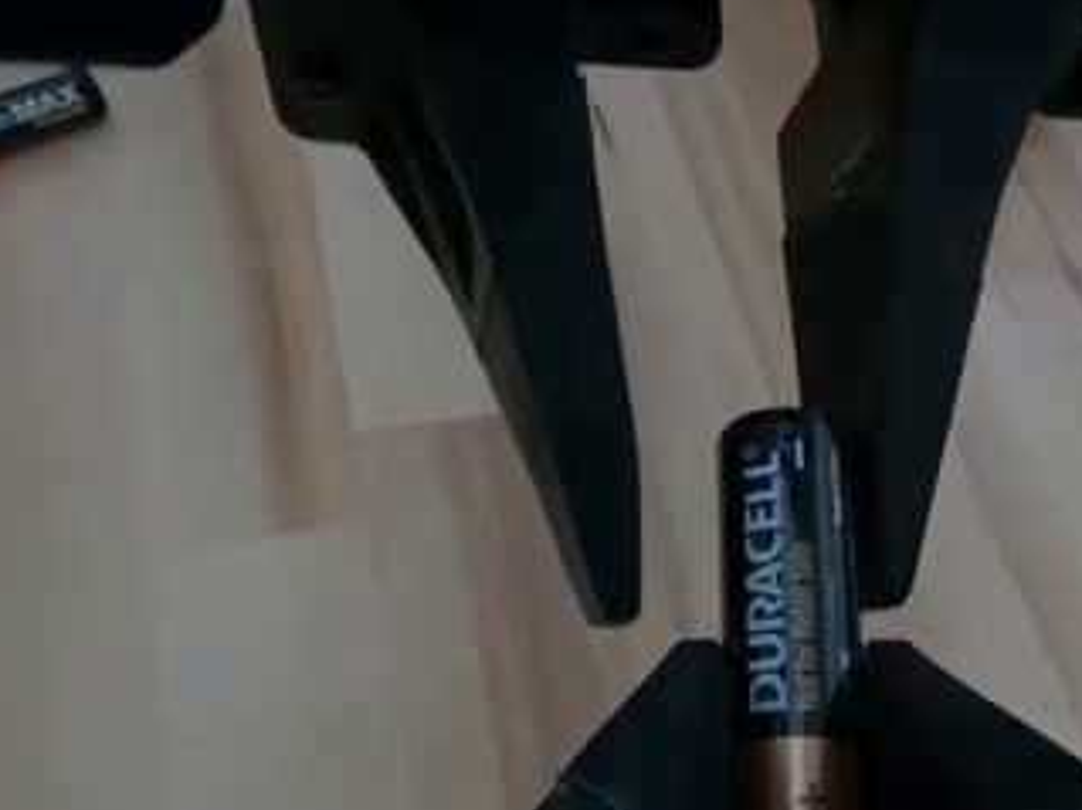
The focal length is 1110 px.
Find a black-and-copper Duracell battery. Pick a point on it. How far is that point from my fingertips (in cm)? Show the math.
Where the fingertips would meet: pixel (786, 693), depth ≈ 10.9 cm
Black-and-copper Duracell battery: pixel (791, 638), depth ≈ 10.0 cm
Forward = object depth - fingertip depth = 10.0 - 10.9 = -0.9 cm
Right of the fingertips ≈ 0.0 cm
Down from the fingertips ≈ -0.6 cm
Distance = √(forward² + right² + down²) = √((-0.9)² + 0.0² + (-0.6)²) = 1.1 cm
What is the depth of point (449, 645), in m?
0.26
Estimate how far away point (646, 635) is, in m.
0.27
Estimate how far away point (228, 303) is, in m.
0.29
